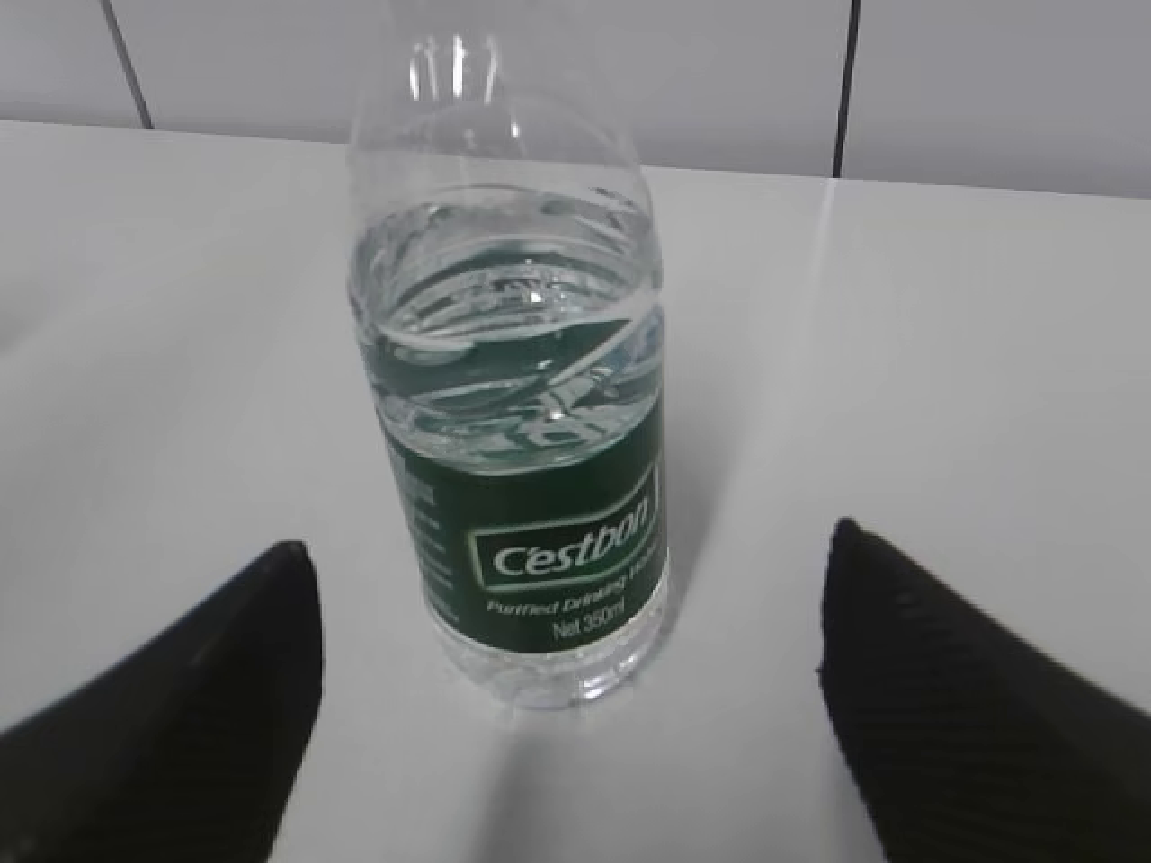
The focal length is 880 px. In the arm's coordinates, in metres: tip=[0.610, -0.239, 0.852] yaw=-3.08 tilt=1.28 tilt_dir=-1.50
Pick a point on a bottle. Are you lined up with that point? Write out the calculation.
Bottle: pixel (524, 450)
Spot straight below the gripper: below the picture
Gap right in the picture ≈ -0.008 m
Gap up in the picture ≈ 0.042 m
Picture right, in the arm's axes = (cos(yaw), sin(yaw)) = (cos(-3.08), sin(-3.08)) = (-0.998, -0.062)
Picture up, in the arm's axes = (-sin(yaw), cos(yaw)) = (0.062, -0.998)
Move = gap right × picture right + gap up × picture up = -0.008 × (-0.998, -0.062) + 0.042 × (0.062, -0.998) = (0.011, -0.041) m
Target = tip + move = (0.610, -0.239) + (0.011, -0.041) = (0.621, -0.280) m
Distance to move = √(0.011² + (-0.041)²) = 0.042 m
Lined up (within 0.02 m)? 0.042 ≥ 0.02, so no
